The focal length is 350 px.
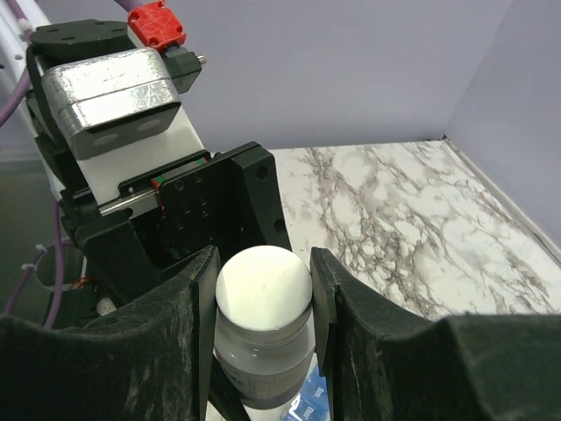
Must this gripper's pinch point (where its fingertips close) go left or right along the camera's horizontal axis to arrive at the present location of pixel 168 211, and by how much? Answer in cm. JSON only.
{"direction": "left", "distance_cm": 5.0}

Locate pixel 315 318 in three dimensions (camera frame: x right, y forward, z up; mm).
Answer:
(14, 141, -44)

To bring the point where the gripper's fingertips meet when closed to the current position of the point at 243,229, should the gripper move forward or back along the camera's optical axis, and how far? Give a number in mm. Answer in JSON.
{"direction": "forward", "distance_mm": 57}

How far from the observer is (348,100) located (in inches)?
30.16

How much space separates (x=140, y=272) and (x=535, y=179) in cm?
79.1

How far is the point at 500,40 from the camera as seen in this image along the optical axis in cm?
72.9

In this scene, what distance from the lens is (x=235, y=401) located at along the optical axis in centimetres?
16.4

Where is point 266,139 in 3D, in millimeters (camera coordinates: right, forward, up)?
(-35, 786, 164)

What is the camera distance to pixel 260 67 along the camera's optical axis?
66.2 cm

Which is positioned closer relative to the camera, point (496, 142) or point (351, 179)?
point (351, 179)

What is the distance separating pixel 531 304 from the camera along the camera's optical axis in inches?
21.82

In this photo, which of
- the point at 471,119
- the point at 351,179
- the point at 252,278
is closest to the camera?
the point at 252,278

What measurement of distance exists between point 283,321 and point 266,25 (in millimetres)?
610

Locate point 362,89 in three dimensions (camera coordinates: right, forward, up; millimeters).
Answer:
(176, 753, 269)

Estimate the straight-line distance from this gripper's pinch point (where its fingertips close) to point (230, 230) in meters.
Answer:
0.06

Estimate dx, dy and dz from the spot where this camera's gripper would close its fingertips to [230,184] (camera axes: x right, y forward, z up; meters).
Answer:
(-0.022, 0.040, 0.033)

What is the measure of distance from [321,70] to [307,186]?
0.24 metres

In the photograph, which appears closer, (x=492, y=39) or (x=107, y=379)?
(x=107, y=379)

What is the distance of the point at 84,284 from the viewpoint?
0.48 metres

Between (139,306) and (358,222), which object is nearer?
(139,306)

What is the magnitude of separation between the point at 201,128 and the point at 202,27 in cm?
19.8

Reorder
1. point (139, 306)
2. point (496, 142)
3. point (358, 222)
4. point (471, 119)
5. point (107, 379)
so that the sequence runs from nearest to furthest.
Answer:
point (107, 379), point (139, 306), point (358, 222), point (496, 142), point (471, 119)

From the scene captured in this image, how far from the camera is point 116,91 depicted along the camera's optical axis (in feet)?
0.40

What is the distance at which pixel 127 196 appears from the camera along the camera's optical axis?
0.17 meters

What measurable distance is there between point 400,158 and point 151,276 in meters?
0.73

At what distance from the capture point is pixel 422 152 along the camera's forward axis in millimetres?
821

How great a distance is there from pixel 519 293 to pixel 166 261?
1.975ft
